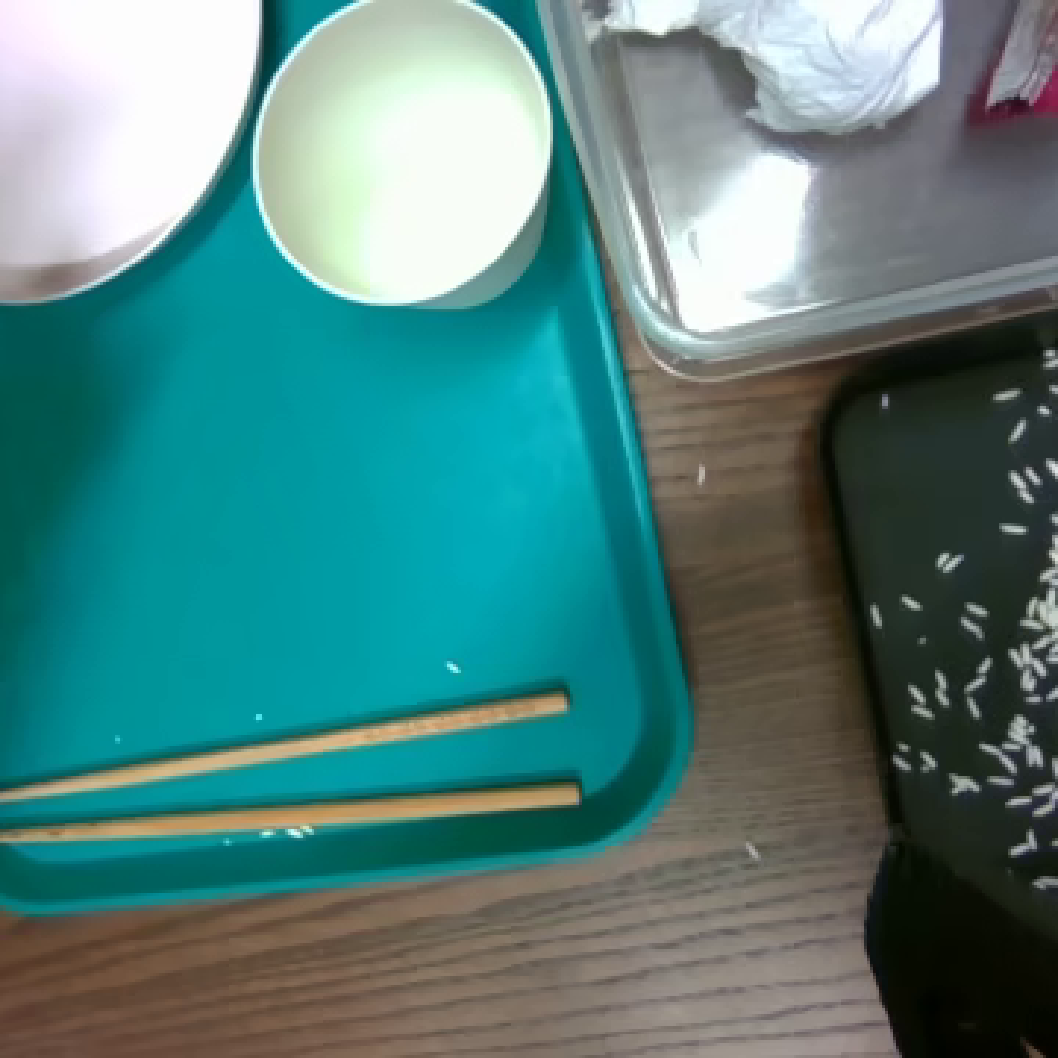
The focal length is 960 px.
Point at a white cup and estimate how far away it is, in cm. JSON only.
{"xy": [407, 127], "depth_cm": 24.1}
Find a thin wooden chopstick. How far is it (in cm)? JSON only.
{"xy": [492, 715], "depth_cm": 32.7}
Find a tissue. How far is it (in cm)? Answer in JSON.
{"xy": [839, 54], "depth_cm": 24.9}
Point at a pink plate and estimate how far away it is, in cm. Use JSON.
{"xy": [60, 104], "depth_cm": 35.1}
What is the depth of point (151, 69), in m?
0.34
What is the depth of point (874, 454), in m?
0.29
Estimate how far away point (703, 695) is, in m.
0.31
